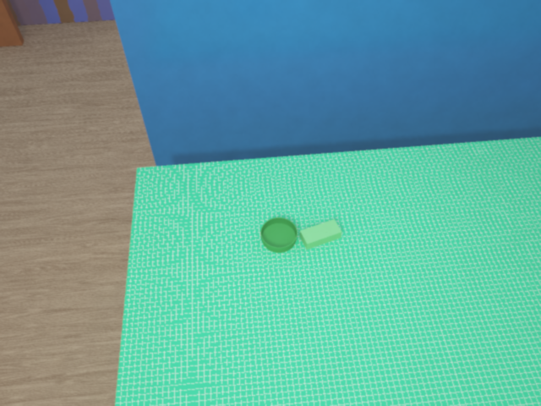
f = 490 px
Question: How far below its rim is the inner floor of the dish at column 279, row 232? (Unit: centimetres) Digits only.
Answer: 1.8

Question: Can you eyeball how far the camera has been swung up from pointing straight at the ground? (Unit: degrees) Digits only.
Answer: 38

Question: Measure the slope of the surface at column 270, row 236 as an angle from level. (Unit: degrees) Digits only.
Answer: 0

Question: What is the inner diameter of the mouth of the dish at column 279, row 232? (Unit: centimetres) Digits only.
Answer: 8.0

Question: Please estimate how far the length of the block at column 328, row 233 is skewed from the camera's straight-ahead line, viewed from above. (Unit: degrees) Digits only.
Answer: 68

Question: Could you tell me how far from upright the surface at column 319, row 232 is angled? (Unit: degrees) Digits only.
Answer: 90

